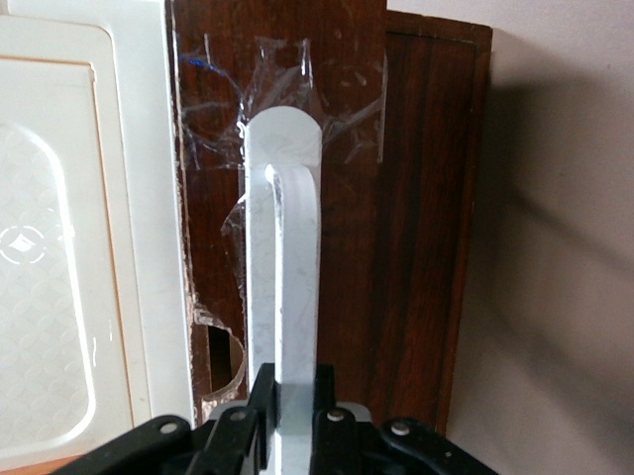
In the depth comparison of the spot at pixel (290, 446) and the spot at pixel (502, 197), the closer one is the spot at pixel (290, 446).
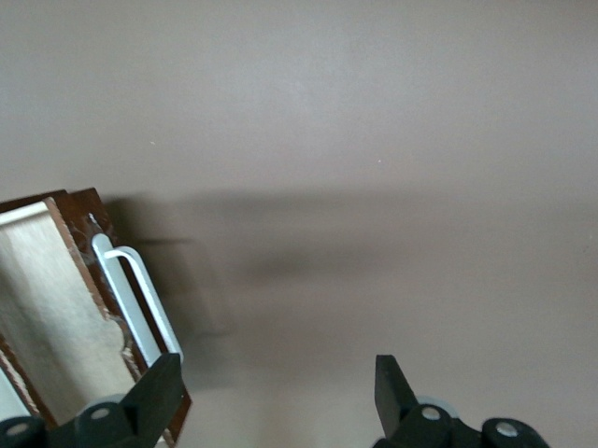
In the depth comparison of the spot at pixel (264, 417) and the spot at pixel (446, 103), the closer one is the spot at pixel (446, 103).
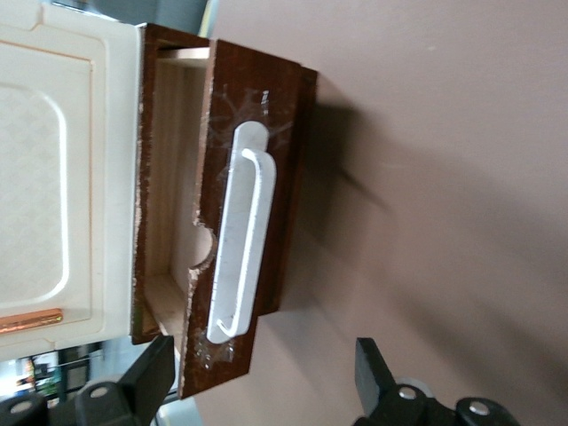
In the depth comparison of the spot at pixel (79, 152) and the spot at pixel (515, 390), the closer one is the spot at pixel (515, 390).
